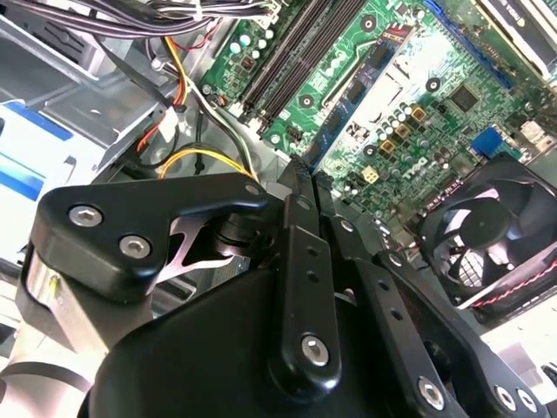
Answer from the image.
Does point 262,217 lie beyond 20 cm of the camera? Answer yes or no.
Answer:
no
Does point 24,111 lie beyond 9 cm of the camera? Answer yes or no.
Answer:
yes
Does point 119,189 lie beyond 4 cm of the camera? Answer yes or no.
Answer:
yes
